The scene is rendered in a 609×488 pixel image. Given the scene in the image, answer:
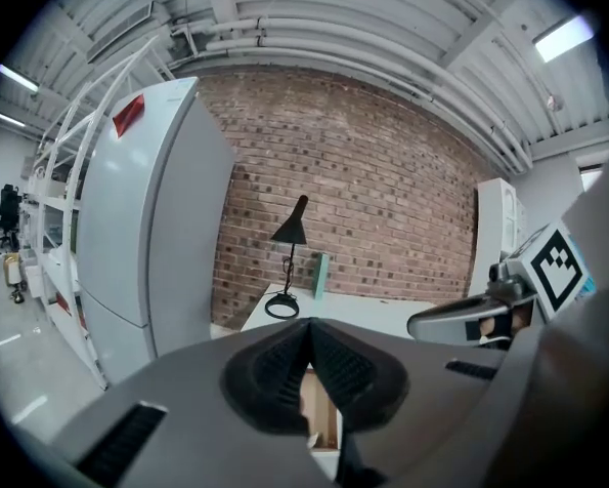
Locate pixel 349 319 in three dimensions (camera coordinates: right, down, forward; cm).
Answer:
(19.4, 32.7, 61.6)

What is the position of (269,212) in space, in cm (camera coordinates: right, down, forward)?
(-21.0, -18.8, 90.8)

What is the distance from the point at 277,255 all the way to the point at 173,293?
573mm

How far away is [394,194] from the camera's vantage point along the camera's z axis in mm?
955

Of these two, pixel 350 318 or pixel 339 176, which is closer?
pixel 350 318

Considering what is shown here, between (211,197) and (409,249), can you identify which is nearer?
(211,197)

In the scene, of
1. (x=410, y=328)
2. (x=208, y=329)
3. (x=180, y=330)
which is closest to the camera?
(x=410, y=328)

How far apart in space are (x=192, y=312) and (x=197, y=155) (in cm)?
71.5

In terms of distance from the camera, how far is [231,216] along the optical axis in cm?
89.3

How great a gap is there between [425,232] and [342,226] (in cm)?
67.0

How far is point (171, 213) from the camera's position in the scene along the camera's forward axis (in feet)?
1.426

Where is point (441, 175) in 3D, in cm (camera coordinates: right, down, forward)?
(115.6, -57.5, 97.8)

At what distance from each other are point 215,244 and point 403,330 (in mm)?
1043

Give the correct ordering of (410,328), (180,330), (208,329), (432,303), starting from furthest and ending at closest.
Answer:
(432,303), (208,329), (180,330), (410,328)

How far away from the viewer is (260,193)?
2.952 feet

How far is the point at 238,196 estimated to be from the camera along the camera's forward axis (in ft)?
2.922

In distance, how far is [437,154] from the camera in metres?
0.972

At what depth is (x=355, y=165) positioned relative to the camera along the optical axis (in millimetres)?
932

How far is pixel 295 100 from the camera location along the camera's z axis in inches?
34.80

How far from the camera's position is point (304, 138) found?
90.3 cm

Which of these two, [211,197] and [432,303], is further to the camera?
[432,303]

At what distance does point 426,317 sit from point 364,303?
2.600 feet

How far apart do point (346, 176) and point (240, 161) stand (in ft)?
2.275
